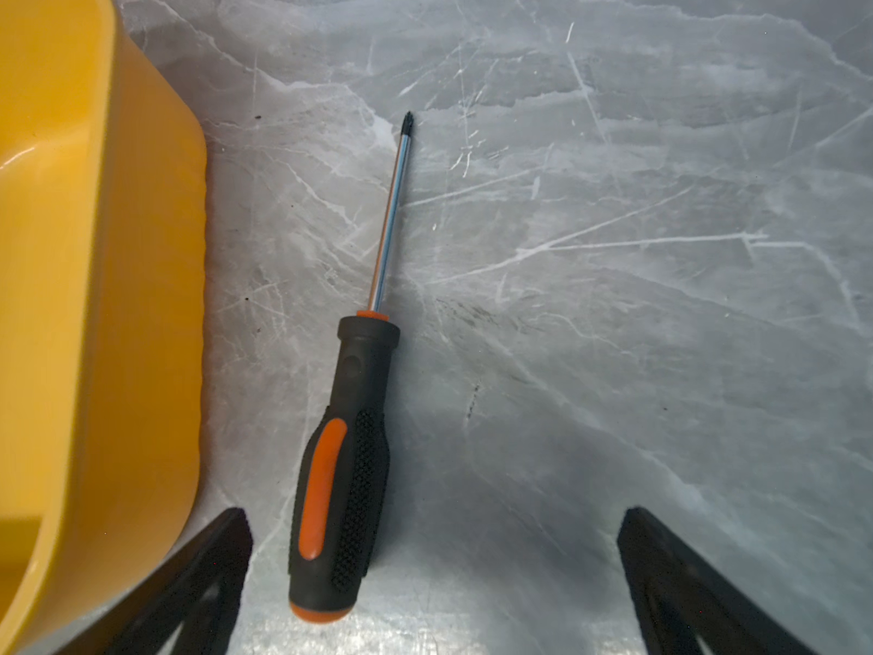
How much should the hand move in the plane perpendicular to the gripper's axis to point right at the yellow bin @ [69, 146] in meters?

0.214 metres left, 0.075 metres up.

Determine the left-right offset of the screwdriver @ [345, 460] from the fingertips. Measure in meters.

0.032 metres left.

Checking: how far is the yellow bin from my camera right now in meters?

0.212 metres.

